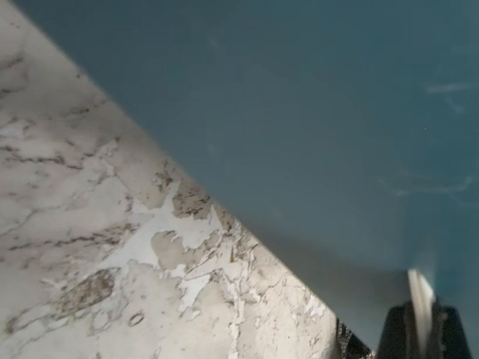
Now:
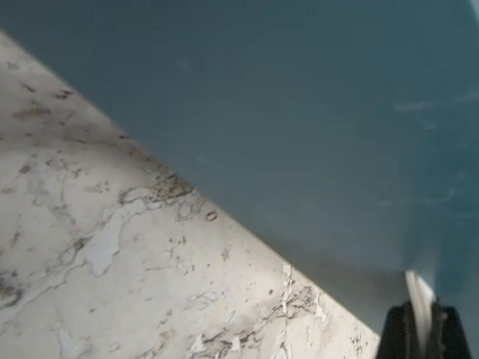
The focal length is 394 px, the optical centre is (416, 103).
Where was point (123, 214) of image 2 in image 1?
[16, 346]
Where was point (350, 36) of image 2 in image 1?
moved
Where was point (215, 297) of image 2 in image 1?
out of view
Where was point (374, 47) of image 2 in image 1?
moved
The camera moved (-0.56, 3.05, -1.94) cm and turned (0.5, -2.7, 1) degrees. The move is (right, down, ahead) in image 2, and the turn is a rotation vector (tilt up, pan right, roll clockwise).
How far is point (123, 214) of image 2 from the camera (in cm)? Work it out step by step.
In image 1: (16, 346)
Lens distortion: small, but non-square pixels can throw off triangulation
Depth ≈ 13.3 cm
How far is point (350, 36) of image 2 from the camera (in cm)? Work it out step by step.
In image 1: it moved, so can't triangulate
Depth ≈ 5.1 cm
